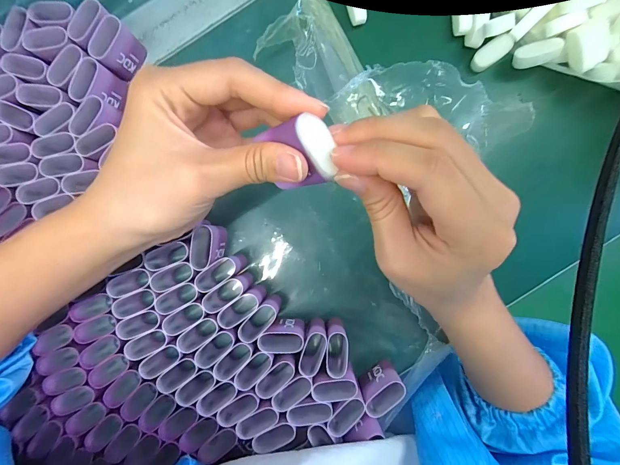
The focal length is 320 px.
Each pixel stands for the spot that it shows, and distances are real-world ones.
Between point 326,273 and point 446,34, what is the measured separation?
236 mm

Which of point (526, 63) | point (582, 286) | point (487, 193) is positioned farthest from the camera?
point (526, 63)

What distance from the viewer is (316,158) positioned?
0.146 meters

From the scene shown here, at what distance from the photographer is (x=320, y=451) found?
0.227 meters

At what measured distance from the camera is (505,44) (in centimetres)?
26.4

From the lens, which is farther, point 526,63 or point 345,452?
point 526,63

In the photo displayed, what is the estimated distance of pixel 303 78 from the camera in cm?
24.7

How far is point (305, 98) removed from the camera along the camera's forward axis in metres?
0.143

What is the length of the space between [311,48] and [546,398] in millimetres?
308

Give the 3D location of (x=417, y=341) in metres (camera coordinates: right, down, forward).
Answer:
(0.093, 0.094, 0.277)

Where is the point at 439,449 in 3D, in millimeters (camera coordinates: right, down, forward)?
(87, 147, 217)

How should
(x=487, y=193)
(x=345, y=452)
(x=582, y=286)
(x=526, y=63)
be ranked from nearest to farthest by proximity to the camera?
1. (x=582, y=286)
2. (x=487, y=193)
3. (x=345, y=452)
4. (x=526, y=63)

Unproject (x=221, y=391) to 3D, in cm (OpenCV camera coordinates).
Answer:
(-7.5, 13.3, 26.7)

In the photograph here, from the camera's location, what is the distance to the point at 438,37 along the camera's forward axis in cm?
28.0

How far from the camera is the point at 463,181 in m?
0.130

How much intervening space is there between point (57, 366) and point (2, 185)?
0.148 m

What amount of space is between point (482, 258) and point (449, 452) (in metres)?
0.160

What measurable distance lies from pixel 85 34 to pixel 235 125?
170mm

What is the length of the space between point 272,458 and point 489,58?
1.164 ft

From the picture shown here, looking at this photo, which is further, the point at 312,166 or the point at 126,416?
the point at 126,416

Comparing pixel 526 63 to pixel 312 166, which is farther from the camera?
pixel 526 63

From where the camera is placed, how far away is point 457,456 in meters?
0.213

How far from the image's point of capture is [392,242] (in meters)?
0.158
